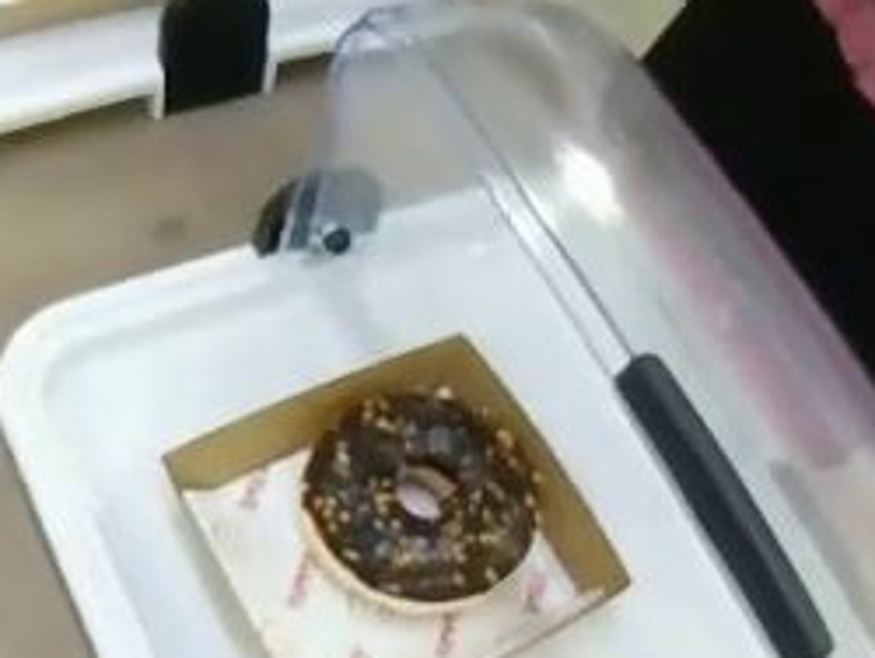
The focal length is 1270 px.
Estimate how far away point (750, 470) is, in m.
0.33
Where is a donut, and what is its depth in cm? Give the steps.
Pixel: (414, 481)
Edge pixels: (302, 500), (537, 500)
Span in the image = 537 - 302 = 235 px
Actual span ≈ 9.2 cm
Depth = focal length * actual span / span in the image = 1270 * 9.2 / 235 = 49.7 cm
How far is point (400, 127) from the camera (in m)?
0.48
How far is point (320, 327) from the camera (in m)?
0.54
